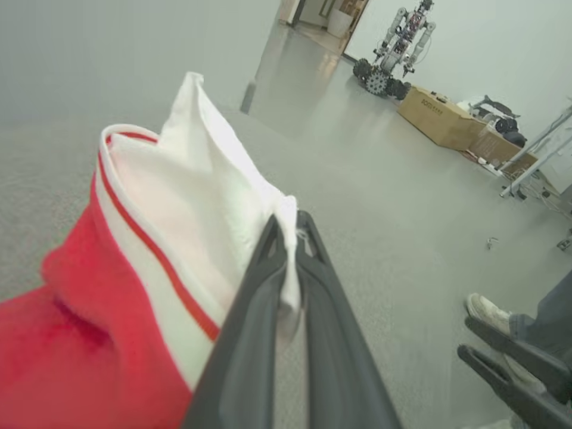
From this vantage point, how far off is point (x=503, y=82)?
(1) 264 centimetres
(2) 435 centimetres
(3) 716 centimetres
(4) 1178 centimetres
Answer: (1)
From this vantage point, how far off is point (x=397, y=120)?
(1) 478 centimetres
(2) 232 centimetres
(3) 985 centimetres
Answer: (2)
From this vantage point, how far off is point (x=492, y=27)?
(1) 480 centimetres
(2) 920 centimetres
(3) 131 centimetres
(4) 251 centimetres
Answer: (4)
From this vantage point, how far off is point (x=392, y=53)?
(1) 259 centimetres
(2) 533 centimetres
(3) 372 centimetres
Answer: (1)
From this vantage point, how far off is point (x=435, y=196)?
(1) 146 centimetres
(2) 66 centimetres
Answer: (1)
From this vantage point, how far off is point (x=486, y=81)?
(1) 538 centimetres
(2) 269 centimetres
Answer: (2)
